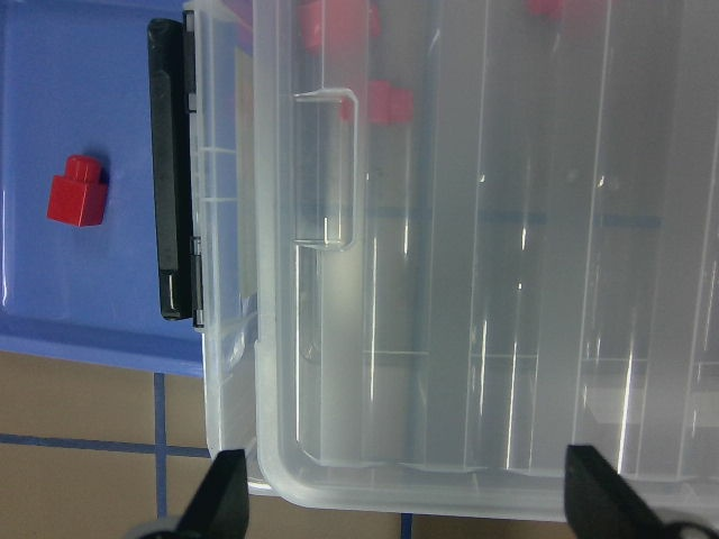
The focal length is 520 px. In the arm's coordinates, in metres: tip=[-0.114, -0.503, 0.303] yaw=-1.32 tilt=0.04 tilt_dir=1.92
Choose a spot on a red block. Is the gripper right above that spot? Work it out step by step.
Red block: pixel (79, 195)
Where the gripper would land: (393, 295)
Error right in the image ≈ -0.262 m
Error up in the image ≈ 0.093 m
Image right, in the arm's axes = (cos(yaw), sin(yaw)) = (cos(-1.32), sin(-1.32)) = (0.248, -0.969)
Image up, in the arm's axes = (-sin(yaw), cos(yaw)) = (0.969, 0.248)
Move = error right × image right + error up × image up = -0.262 × (0.248, -0.969) + 0.093 × (0.969, 0.248) = (0.025, 0.277) m
Goal = tip + move = (-0.114, -0.503) + (0.025, 0.277) = (-0.089, -0.226) m
Length of the move = √(0.025² + 0.277²) = 0.278 m
Lined up (within 0.02 m)? 0.278 ≥ 0.02, so no
